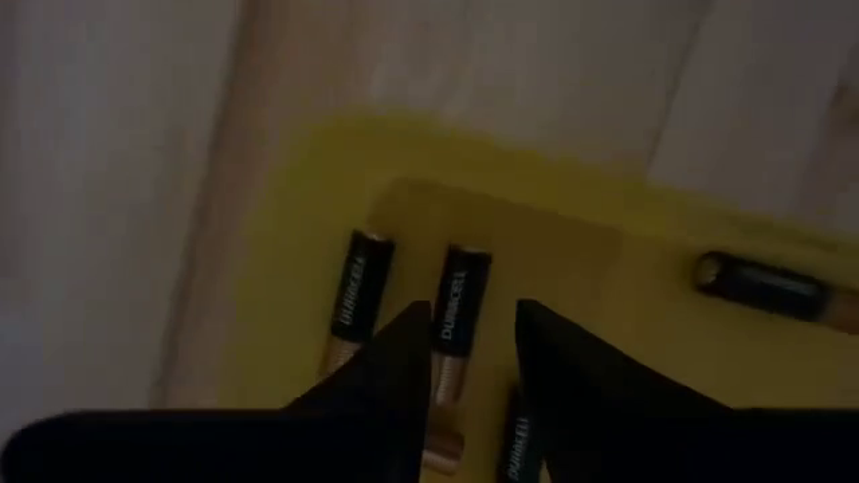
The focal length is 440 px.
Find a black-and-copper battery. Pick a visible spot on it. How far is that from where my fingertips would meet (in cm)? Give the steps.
Where the fingertips would meet: pixel (472, 321), depth ≈ 11.0 cm
Black-and-copper battery: pixel (363, 277), depth ≈ 13.0 cm
Forward = object depth − fingertip depth = 13.0 − 11.0 = 2.0 cm
Right of the fingertips ≈ -3.1 cm
Down from the fingertips ≈ -1.0 cm
Distance = √(forward² + right² + down²) = √(2.0² + (-3.1)² + (-1.0)²) = 3.8 cm
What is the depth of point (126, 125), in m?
0.131
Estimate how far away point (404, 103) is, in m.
0.132
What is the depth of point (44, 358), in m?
0.139
